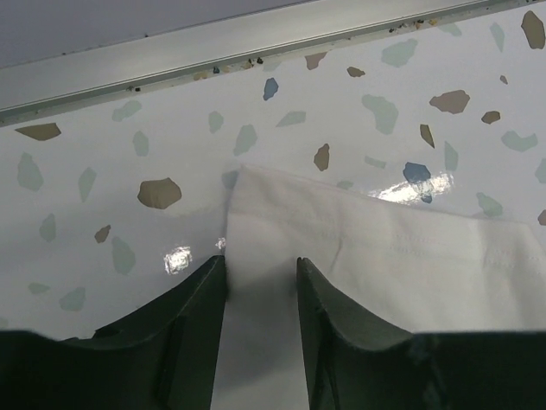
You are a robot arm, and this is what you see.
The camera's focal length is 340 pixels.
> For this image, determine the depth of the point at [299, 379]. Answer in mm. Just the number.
153
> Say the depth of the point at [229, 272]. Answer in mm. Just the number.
153
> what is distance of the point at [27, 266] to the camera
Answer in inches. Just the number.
5.8
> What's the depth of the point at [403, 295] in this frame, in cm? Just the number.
15.9
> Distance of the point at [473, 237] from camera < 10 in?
yes
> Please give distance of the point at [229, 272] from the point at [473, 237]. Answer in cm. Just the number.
12.0
